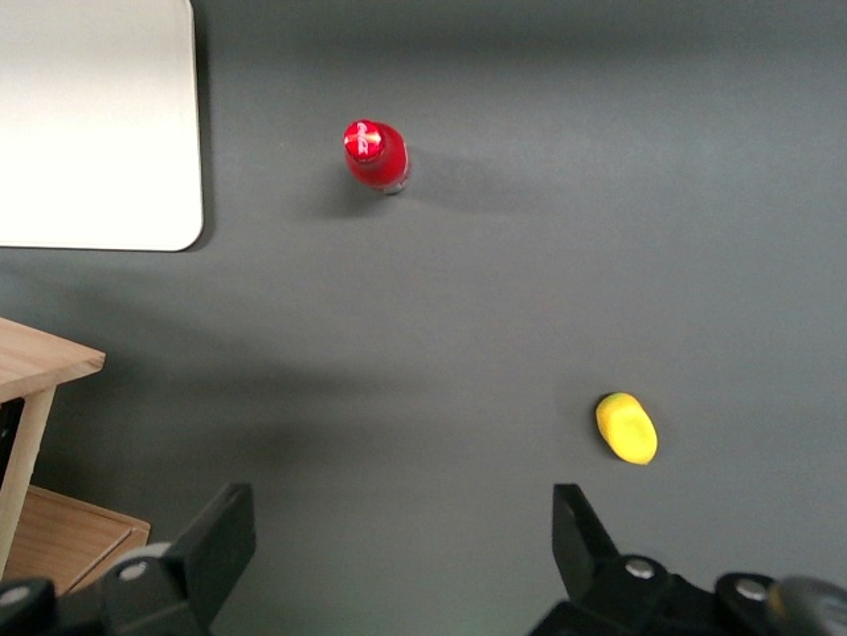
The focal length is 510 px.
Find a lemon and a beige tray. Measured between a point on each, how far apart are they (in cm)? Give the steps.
Lemon: at (627, 429), depth ≈ 54.4 cm
Beige tray: at (94, 121), depth ≈ 53.3 cm
Offset in the image plane ≈ 65.4 cm
Depth offset = 54.4 − 53.3 = 1.1 cm
Total distance = √(offset in the image plane² + depth offset²) = √(65.4² + 1.1²) = 65.4 cm
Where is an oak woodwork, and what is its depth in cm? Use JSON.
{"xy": [46, 361], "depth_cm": 36.9}
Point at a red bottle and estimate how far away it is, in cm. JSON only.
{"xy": [375, 153], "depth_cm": 36.3}
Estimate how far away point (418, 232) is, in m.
0.55
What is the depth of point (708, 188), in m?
0.54
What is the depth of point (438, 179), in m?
0.54
